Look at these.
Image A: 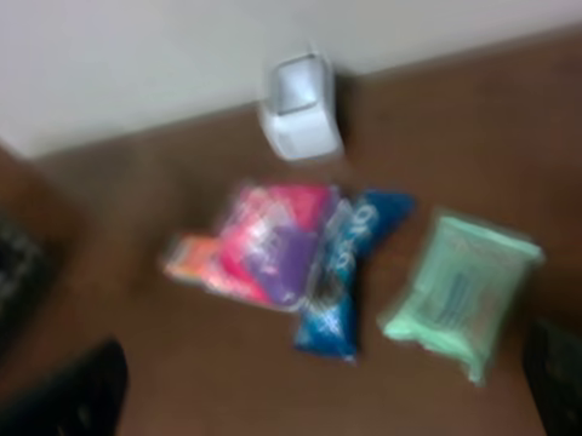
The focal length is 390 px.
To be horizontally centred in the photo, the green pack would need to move left.
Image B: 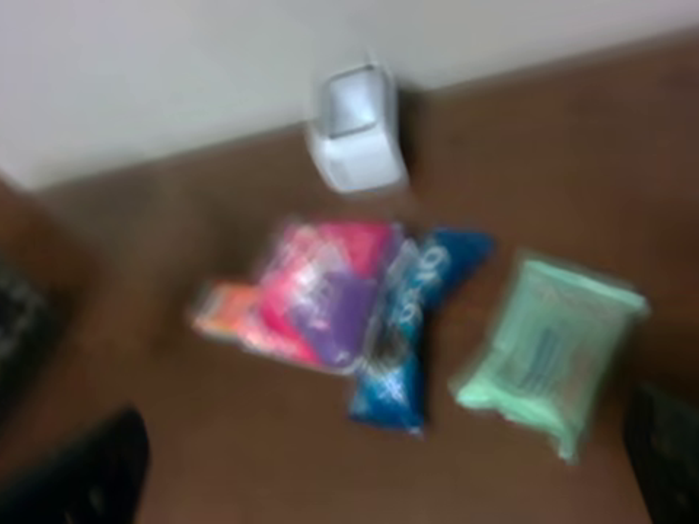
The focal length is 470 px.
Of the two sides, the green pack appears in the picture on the right.
